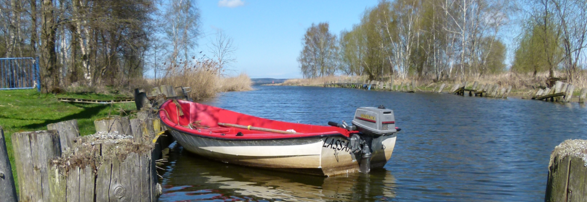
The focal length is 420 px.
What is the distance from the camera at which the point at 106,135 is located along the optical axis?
332cm

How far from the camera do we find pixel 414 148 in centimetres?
863

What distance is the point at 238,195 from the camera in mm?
5688

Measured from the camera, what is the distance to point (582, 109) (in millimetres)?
15836

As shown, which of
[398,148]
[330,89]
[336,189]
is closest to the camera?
[336,189]

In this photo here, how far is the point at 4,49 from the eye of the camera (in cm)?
2472

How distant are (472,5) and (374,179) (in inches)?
1146

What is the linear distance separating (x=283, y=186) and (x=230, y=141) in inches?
49.7

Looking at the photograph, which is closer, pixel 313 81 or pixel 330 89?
pixel 330 89

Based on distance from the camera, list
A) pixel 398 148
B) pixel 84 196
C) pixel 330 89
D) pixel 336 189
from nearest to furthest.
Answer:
pixel 84 196
pixel 336 189
pixel 398 148
pixel 330 89

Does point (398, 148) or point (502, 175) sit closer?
point (502, 175)

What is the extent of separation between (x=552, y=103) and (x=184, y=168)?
18.2 m

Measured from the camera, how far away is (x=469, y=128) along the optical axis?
1146 centimetres

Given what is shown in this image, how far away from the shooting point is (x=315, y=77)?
209 feet

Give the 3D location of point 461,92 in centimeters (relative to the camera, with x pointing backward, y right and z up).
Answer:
(-2751, 1089, 54)

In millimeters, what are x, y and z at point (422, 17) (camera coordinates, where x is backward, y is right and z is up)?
(-39054, 11882, 7702)

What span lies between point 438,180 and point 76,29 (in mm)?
13979

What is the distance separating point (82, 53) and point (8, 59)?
156 inches

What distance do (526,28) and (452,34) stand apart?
23.3 feet

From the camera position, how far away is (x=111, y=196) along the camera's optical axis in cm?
305

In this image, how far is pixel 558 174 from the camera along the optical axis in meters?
3.21

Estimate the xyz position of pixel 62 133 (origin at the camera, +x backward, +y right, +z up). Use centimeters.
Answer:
(-417, -227, -32)

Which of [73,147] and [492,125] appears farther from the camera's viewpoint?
[492,125]
